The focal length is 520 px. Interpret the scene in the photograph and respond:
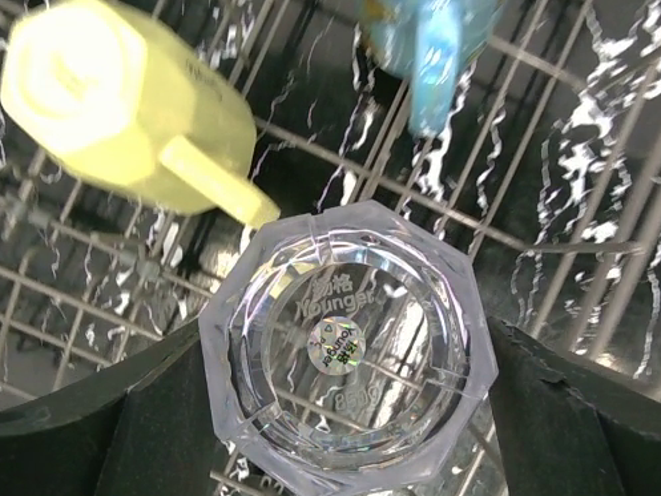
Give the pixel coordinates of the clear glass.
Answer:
[339, 410]

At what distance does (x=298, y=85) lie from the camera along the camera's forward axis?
35.8cm

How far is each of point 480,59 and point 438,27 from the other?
0.501 feet

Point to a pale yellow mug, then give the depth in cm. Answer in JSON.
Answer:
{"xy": [119, 101], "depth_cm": 20.8}

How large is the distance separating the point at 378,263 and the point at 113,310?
0.948 ft

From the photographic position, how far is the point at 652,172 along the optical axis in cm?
35.0

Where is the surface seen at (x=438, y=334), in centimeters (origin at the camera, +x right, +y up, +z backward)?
(2.5, -2.0, -11.6)

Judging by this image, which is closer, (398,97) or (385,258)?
(385,258)

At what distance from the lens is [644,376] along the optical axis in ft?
1.140

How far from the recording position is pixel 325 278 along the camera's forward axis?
122 millimetres

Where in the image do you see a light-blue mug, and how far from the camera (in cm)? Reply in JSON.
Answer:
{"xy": [434, 3], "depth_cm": 21.5}

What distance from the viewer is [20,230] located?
1.189 ft

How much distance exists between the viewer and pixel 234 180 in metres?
0.246

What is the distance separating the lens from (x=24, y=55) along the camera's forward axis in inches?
8.25

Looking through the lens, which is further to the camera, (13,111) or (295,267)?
(13,111)

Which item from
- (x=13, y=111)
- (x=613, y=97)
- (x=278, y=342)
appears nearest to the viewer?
(x=278, y=342)

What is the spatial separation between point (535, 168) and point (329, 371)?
28.6 centimetres

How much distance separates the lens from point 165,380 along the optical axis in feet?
0.318

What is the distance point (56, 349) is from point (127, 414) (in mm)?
326

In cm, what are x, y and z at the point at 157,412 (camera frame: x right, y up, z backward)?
(-3.0, -2.9, -9.1)
